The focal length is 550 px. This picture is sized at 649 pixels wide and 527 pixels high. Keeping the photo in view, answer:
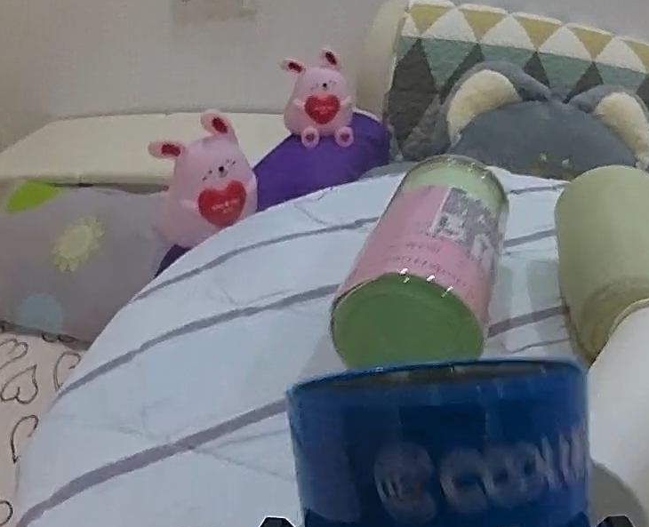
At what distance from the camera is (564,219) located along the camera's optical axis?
29.5 cm

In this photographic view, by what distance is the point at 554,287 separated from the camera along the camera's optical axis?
12.21 inches

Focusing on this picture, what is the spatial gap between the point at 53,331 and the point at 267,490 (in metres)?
0.909

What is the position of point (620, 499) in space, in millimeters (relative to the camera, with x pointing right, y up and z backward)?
(92, -72, -142)

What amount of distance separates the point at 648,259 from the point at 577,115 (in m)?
0.699

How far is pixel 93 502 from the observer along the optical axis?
0.194 m

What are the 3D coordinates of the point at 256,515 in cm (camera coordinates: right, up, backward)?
(-2.8, -9.1, -18.8)

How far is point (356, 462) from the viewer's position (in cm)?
8.7

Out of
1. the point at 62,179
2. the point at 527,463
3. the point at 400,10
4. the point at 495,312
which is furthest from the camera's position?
the point at 62,179

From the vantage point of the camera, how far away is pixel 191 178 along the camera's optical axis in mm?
587

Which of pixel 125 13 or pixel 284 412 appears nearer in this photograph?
pixel 284 412

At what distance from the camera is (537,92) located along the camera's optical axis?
0.867 m

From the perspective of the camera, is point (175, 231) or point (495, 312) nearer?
point (495, 312)

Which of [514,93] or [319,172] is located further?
[514,93]

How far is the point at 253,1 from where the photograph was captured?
4.031 ft

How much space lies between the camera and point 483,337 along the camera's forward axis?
0.691 ft

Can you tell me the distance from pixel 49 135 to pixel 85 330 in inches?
32.12

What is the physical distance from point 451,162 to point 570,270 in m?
0.090

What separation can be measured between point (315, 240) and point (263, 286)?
56mm

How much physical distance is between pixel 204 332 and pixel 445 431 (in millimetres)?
213

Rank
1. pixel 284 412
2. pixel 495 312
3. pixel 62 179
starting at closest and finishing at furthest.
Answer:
pixel 284 412 → pixel 495 312 → pixel 62 179

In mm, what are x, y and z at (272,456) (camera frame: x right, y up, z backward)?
(-23, -76, -211)

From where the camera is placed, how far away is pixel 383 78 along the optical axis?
1.026 m
